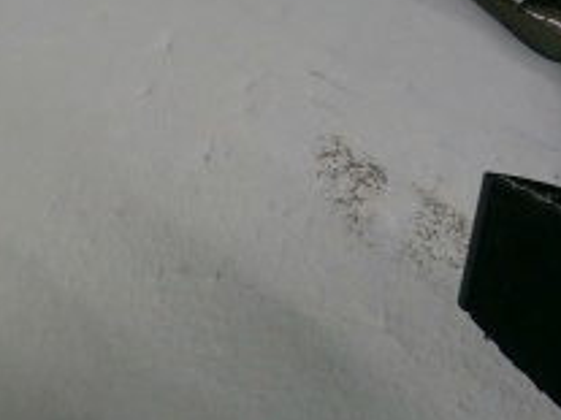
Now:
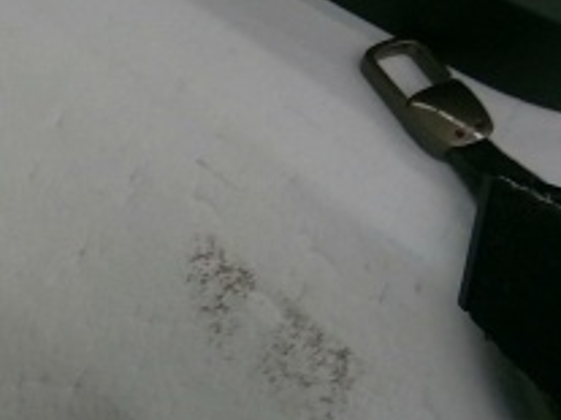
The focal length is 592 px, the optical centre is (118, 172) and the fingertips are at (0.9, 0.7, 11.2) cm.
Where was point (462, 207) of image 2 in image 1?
out of view
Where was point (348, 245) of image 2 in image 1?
[476, 140]
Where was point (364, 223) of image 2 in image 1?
[490, 120]
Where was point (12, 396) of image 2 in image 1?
[152, 287]
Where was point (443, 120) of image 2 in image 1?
[553, 26]
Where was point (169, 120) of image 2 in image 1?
[277, 38]
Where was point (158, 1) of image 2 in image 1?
out of view
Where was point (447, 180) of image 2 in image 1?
out of view
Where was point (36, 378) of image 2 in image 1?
[176, 269]
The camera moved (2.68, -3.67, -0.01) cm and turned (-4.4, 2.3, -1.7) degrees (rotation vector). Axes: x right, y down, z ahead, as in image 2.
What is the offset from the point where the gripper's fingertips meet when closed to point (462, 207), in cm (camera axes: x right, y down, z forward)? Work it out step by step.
In image 1: out of view, so can't triangulate
Depth: about 16.0 cm
Right of the camera = (x - centre x) * depth / focal length = (462 - 118) * 16.0 / 592 = 9.3 cm
Down from the camera = (y - centre y) * depth / focal length = (207 - 172) * 16.0 / 592 = 0.9 cm
From the fingertips = (right, down, depth) - fingertips = (9.3, 0.9, 16.0) - (0.9, 0.7, 11.2) = (8.4, 0.2, 4.8) cm
Between the fingers? no
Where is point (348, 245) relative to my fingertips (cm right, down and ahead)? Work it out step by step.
In image 1: (476, 140)
Lens distortion: small
Corrected for the turn = (476, 140) rotated by (4.4, -2.3, 1.7) degrees = (448, 106)
Disparity in y = 106 - 245 = -139 px
Pixels from centre = 106 - 172 = -66 px
Depth = (focal length * move down - pixels from centre * move ahead) / disparity = (592 * (-3.67) - (-66) * (-0.01)) / (-139) = (-2172.64 - 0.66) / (-139) = -2173.3 / (-139) = 15.6 cm
Right of the camera = (x - centre x) * depth / focal length = (348 - 118) * 15.6 / 592 = 6.1 cm
Down from the camera = (y - centre y) * depth / focal length = (245 - 172) * 15.6 / 592 = 1.9 cm
From the fingertips = (right, down, depth) - fingertips = (6.1, 1.9, 15.6) - (0.9, 0.7, 11.2) = (5.2, 1.2, 4.4) cm
Between the fingers? no
